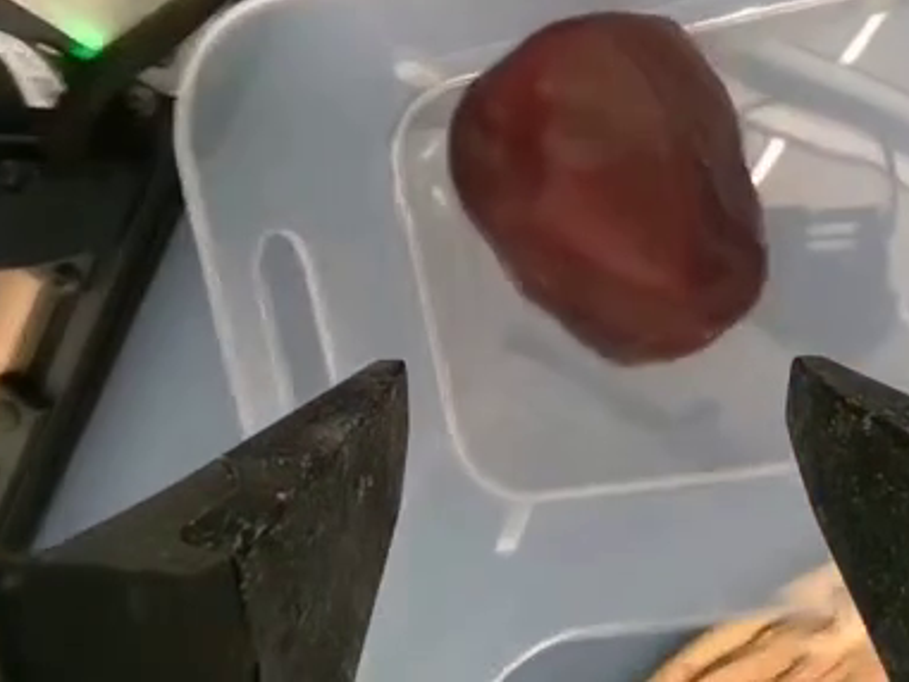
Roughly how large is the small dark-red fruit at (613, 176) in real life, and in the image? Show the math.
Physical span ≈ 6.8 cm
Edges: (523, 43), (721, 335)
Span in pixels = √((721 − 523)² + (335 − 43)²) = 353 px
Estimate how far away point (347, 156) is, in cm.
20.7
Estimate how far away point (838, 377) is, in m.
0.097
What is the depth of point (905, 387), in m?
0.193
